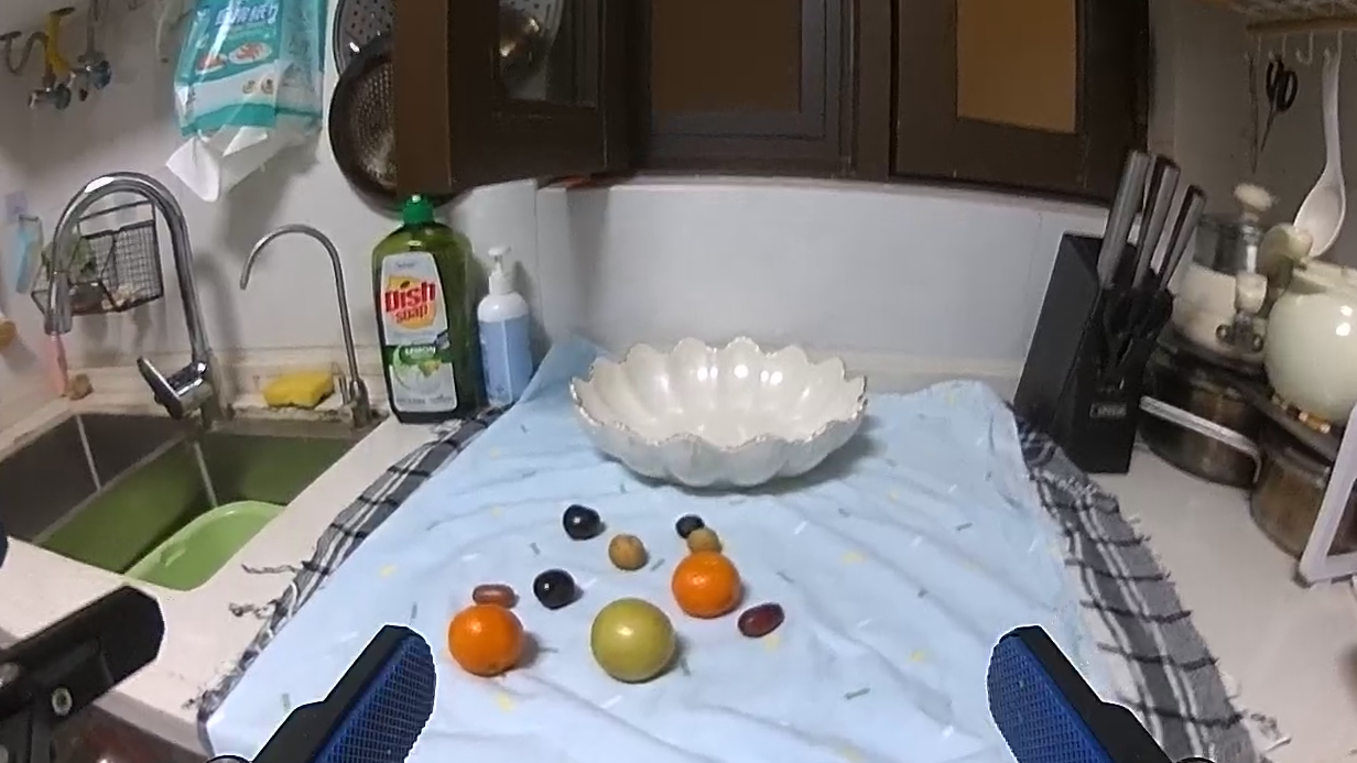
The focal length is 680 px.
Query: In a depth map where nearer surfaces are rendered brighter, which of the green apple or the knife block near (x=1089, y=407) would appear darker?
(A) the knife block
(B) the green apple
Result: (A)
Query: Suppose a robot labels objects in order along a horizontal pass, and the knife block near (x=1089, y=407) gets a later label than the green apple. Did it start at the left or right?
(A) right
(B) left
Result: (B)
Query: Pulled directly away from the camera, would the knife block near (x=1089, y=407) lead the way ahead of the green apple?
(A) no
(B) yes
Result: (B)
Query: Taking horizontal pixel position as a number rising toward the right, does the green apple score lower than the knife block near (x=1089, y=407)?
(A) no
(B) yes
Result: (B)
